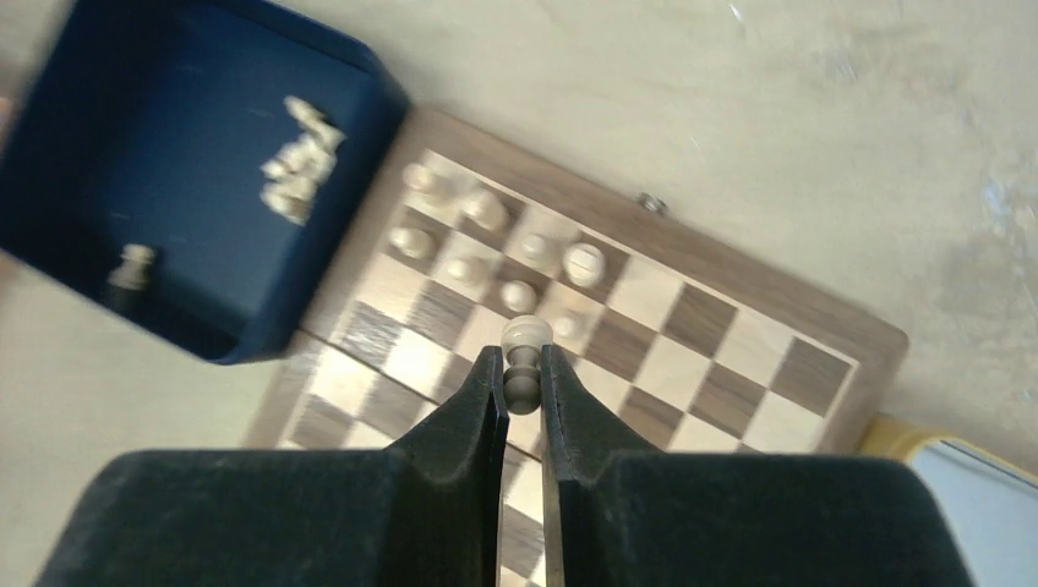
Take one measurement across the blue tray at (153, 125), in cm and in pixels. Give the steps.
Real size ≈ 19.0 cm
Edges: (39, 79), (343, 231)
Size in pixels = √((343 - 39)² + (231 - 79)²) = 340 px
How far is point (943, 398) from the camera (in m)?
0.28
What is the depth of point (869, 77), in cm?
29.3
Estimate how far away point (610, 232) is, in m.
0.28
